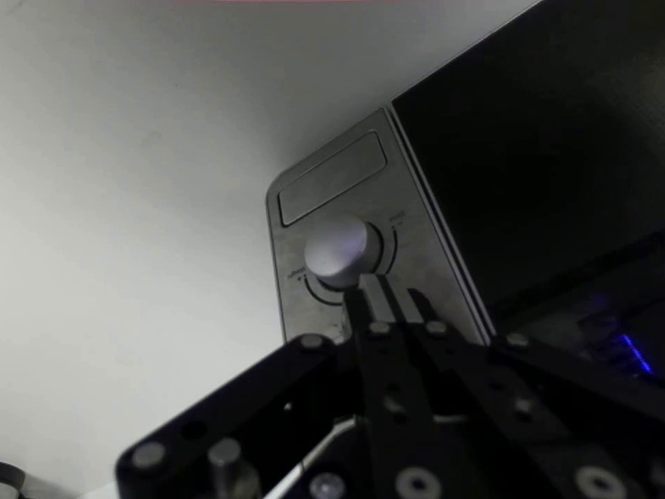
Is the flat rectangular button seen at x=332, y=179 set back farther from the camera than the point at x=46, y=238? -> no
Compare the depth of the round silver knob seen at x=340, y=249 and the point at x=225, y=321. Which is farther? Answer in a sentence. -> Comparing how far the round silver knob seen at x=340, y=249 and the point at x=225, y=321 are from the camera, the farther is the point at x=225, y=321.
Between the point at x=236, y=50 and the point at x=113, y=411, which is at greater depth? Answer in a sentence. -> Comparing how far the point at x=236, y=50 and the point at x=113, y=411 are from the camera, the farther is the point at x=113, y=411.
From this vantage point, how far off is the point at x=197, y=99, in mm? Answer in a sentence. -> The point at x=197, y=99 lies at roughly 223 mm from the camera.
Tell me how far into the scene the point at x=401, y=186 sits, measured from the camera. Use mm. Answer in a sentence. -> The z-distance from the camera to the point at x=401, y=186 is 205 mm.
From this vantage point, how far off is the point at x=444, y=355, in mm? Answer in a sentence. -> The camera is separated from the point at x=444, y=355 by 119 mm.
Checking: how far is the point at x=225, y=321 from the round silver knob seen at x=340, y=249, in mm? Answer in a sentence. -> The point at x=225, y=321 and the round silver knob seen at x=340, y=249 sit about 212 mm from each other.
